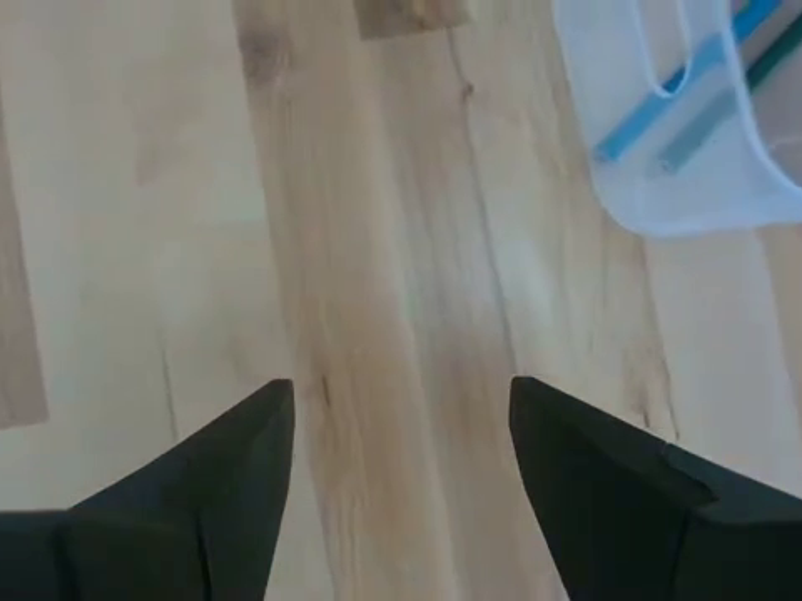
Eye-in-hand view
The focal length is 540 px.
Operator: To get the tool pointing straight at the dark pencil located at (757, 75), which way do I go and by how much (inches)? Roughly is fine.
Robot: right by 5 in and up by 3 in
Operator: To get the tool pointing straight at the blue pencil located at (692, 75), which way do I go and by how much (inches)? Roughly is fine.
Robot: right by 4 in and up by 3 in
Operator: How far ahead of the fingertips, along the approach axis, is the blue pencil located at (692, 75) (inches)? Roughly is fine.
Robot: ~5 in
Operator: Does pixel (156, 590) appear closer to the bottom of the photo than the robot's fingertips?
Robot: yes
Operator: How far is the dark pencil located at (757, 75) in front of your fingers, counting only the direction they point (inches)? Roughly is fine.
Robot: ~4 in
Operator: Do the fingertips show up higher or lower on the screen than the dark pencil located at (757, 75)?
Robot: lower
